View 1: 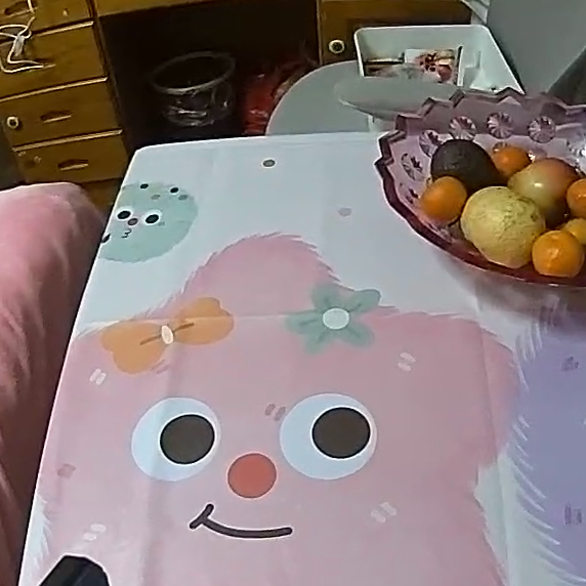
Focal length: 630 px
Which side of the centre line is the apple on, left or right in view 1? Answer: Right
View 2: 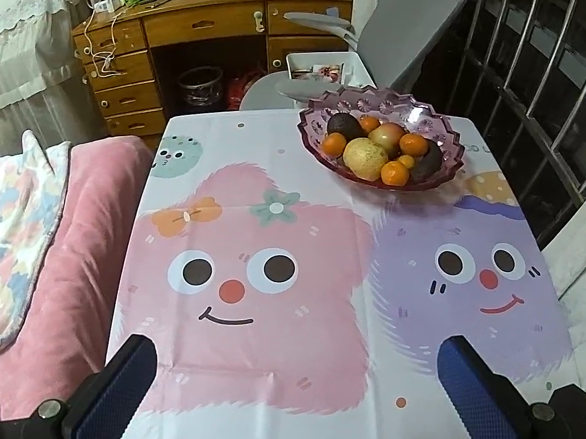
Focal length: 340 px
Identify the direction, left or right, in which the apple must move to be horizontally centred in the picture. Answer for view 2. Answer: Left
